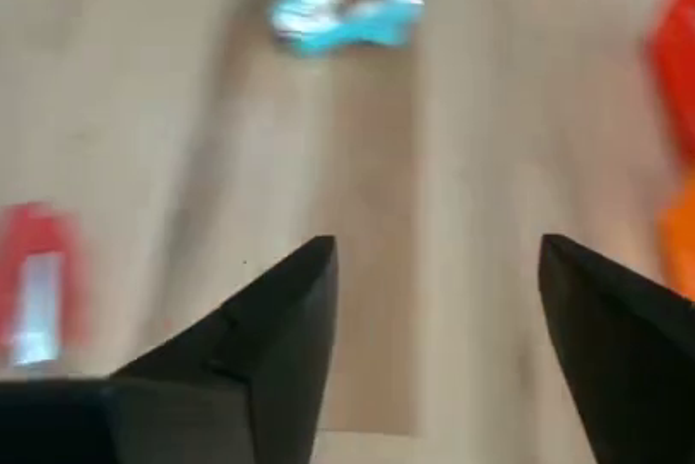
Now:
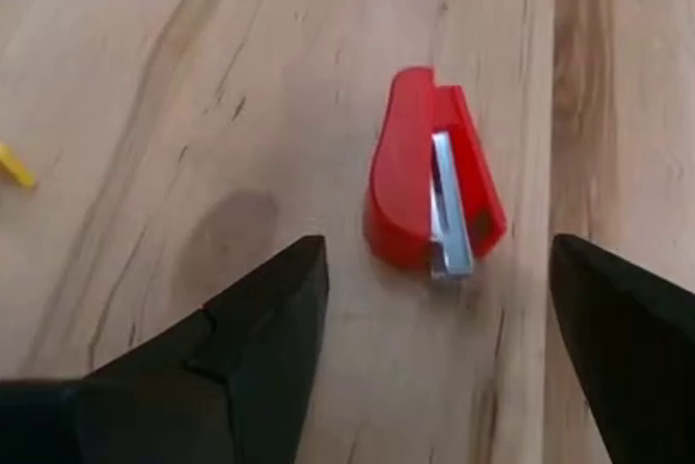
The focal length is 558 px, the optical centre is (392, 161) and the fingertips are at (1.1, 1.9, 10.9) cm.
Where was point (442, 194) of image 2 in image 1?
[27, 304]
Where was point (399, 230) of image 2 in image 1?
out of view
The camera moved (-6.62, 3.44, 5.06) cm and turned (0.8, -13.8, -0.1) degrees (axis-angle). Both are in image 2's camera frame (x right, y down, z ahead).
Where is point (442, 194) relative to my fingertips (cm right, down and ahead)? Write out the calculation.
Match in image 1: (27, 304)
Lens distortion: small
Corrected for the turn = (27, 304) rotated by (-0.8, 13.8, 0.1) degrees = (195, 295)
Parallax in x = 195 − 442 = -247 px
Pixels from centre = 195 − 392 = -197 px
Depth = (focal length × move right − pixels from centre × move ahead) ÷ parallax = (558 × (-6.62) − (-197) × 5.06) ÷ (-247) = (-3693.96 − (-996.82)) ÷ (-247) = -2697.14 ÷ (-247) = 10.9 cm
Right of the camera = (x − centre x) × depth ÷ focal length = (442 − 392) × 10.9 ÷ 558 = 1.0 cm
Down from the camera = (y − centre y) × depth ÷ focal length = (194 − 161) × 10.9 ÷ 558 = 0.6 cm
From the fingertips = (right, down, depth) − fingertips = (1.0, 0.6, 10.9) − (1.1, 1.9, 10.9) = (-0.1, -1.3, 0.0) cm
Between the fingers? maybe
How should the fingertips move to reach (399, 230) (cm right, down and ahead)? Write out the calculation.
Match in image 1: out of view, so can't triangulate
Depth by eye ≈ 9.9 cm
Right of the camera = (x − centre x) × depth ÷ focal length = (399 − 392) × 9.9 ÷ 558 = 0.1 cm
Down from the camera = (y − centre y) × depth ÷ focal length = (230 − 161) × 9.9 ÷ 558 = 1.2 cm
From the fingertips = (right, down, depth) − fingertips = (0.1, 1.2, 9.9) − (1.1, 1.9, 10.9) = (-1.0, -0.7, -1.0) cm
Between the fingers? yes
